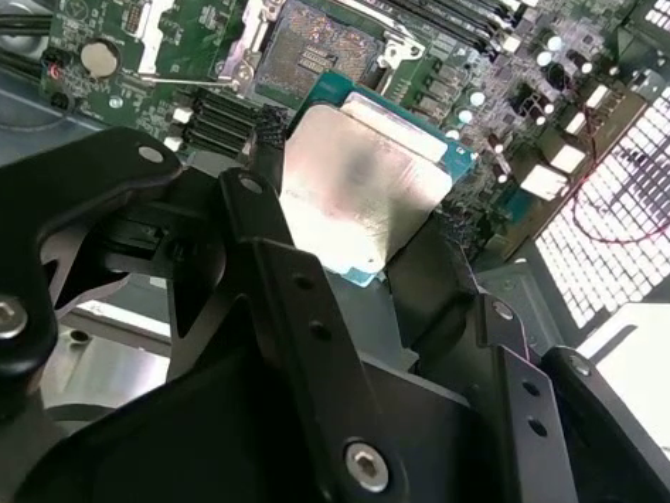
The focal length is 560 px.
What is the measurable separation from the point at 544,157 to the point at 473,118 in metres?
0.047

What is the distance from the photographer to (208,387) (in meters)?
0.072

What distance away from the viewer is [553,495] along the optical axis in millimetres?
75

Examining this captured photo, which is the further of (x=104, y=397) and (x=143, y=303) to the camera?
(x=104, y=397)

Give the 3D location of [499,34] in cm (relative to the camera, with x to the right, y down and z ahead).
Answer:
(8.7, -11.5, 29.8)

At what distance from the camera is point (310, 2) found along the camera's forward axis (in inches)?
11.54

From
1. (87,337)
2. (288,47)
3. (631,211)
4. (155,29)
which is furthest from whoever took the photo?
(87,337)

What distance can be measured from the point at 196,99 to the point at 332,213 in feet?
0.680

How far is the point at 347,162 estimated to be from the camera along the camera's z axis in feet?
0.461

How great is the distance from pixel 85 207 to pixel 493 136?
0.982 feet

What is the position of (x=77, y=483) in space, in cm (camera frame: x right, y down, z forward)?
(-2.5, 2.3, 5.5)

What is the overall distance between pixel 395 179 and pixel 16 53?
292mm

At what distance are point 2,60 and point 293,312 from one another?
0.336m

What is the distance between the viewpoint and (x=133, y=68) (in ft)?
1.031

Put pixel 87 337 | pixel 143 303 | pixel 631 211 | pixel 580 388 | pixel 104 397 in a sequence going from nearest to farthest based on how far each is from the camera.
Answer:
pixel 580 388
pixel 143 303
pixel 631 211
pixel 104 397
pixel 87 337

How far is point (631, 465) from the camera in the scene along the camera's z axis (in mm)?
94

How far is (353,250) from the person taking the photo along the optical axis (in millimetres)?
154

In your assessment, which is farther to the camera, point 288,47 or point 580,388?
point 288,47

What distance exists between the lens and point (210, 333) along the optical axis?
0.309 feet

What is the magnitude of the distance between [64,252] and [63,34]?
27.2 cm

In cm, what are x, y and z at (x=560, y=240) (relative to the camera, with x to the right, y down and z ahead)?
(12.9, -0.7, 32.9)

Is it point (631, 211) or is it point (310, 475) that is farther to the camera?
point (631, 211)

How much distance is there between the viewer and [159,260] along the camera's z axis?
108mm
